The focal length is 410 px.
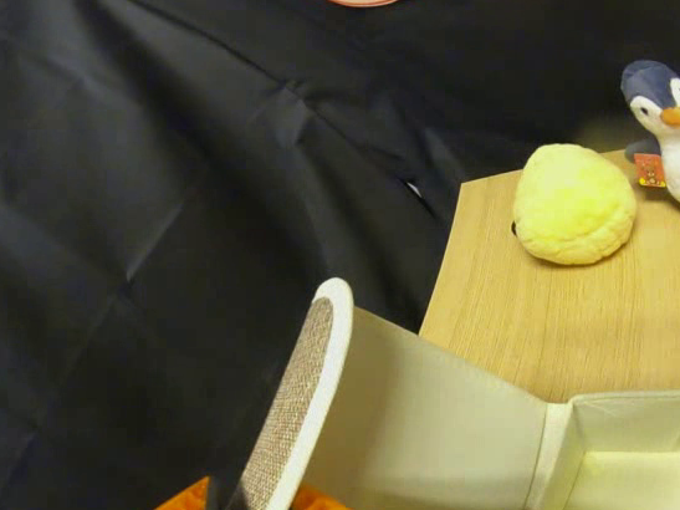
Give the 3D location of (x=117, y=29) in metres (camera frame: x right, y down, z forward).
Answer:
(-0.453, -0.637, 0.712)

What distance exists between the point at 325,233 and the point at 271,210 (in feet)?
0.443

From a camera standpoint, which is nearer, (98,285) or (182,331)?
(98,285)

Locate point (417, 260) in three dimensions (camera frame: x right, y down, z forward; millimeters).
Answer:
(191, 11, 998)

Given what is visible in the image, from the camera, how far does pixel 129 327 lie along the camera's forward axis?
2.125 ft

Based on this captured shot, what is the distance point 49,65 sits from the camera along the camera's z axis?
0.634 meters

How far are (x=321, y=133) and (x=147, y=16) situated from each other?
0.526 meters

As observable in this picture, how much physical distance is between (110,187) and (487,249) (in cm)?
67.5

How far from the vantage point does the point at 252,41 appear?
2.610 feet

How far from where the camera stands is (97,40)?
0.682 metres

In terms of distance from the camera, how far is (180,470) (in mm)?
644

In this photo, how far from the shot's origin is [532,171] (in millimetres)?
507

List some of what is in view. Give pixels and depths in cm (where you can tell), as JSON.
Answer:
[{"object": "round yellow plush ball", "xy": [572, 204], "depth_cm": 41.3}, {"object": "open cream storage box", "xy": [655, 473]}, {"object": "light wooden worktop", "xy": [660, 311]}]

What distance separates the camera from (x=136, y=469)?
589 millimetres

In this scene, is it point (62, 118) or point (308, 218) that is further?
point (308, 218)

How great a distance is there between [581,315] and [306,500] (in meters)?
0.440

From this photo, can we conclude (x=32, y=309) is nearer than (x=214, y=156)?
Yes

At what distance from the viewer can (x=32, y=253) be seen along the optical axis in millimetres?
567
